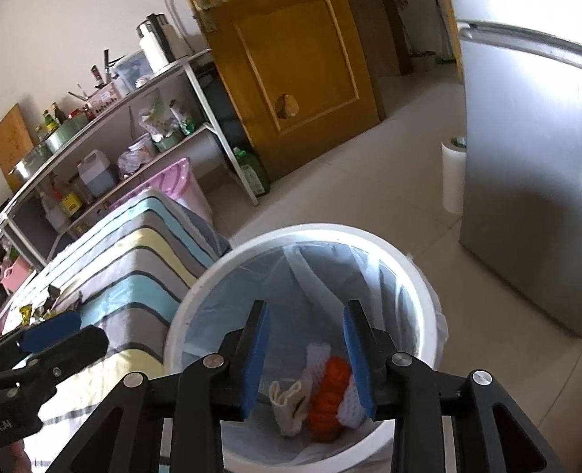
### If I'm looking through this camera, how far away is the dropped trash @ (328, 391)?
28.5 centimeters

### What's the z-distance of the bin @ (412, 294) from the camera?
19.2 centimeters

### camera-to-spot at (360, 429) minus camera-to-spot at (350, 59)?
-93.6 centimeters

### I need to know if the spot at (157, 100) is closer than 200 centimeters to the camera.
yes

